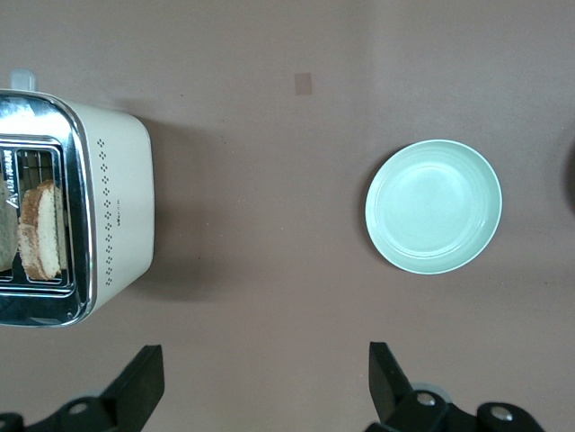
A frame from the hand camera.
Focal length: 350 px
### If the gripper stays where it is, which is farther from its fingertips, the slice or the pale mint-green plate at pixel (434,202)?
pale mint-green plate

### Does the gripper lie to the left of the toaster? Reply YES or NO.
NO

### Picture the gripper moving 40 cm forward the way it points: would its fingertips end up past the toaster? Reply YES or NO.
YES

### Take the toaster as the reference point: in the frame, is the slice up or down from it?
down

